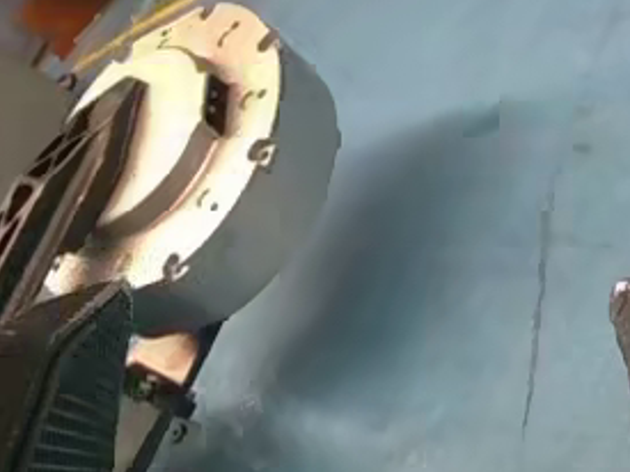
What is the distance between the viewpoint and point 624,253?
0.204 metres

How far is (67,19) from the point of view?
854mm

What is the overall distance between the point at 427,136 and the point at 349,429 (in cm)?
10.0

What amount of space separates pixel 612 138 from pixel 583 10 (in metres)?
0.055

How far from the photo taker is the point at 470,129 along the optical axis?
0.903ft

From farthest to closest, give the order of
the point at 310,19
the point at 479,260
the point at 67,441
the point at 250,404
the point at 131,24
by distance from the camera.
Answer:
the point at 131,24 > the point at 310,19 > the point at 250,404 > the point at 479,260 > the point at 67,441

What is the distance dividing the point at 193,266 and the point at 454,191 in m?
0.089

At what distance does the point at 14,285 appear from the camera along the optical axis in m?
0.223

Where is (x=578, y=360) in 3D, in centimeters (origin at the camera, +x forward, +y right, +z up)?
(19.9, 5.6, -2.7)

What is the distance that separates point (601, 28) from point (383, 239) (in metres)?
0.087

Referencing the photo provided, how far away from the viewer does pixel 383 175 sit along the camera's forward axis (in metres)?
0.300

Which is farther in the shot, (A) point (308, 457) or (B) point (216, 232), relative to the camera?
(A) point (308, 457)

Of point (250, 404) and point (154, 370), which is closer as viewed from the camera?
point (154, 370)

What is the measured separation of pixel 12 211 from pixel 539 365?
5.57 inches

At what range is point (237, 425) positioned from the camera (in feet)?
0.946

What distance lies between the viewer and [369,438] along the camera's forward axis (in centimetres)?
23.5

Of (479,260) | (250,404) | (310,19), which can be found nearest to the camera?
(479,260)

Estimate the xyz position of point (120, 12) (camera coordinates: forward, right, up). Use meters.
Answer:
(0.786, -0.171, 0.196)

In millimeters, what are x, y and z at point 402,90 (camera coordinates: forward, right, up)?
(320, 30, 51)

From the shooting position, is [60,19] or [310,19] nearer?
[310,19]

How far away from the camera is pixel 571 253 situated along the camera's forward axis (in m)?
0.216

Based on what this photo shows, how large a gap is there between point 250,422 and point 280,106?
0.112 meters

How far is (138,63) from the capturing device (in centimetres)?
25.8
